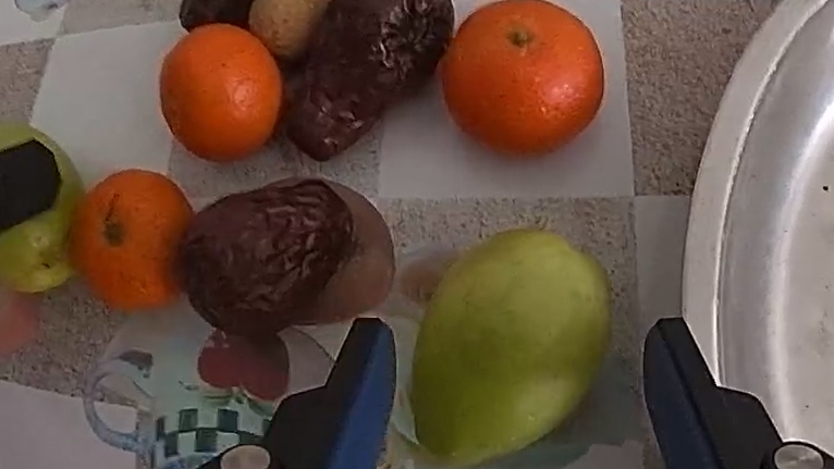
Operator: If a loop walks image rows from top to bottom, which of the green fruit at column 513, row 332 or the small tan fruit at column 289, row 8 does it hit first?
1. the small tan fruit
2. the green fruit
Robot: 1
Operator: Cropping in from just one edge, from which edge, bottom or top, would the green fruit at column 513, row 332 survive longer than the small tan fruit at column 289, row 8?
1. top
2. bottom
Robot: 1
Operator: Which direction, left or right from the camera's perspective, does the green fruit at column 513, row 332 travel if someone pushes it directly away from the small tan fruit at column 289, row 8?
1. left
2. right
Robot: 2
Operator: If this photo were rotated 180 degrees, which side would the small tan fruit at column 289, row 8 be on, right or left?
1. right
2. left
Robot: 1
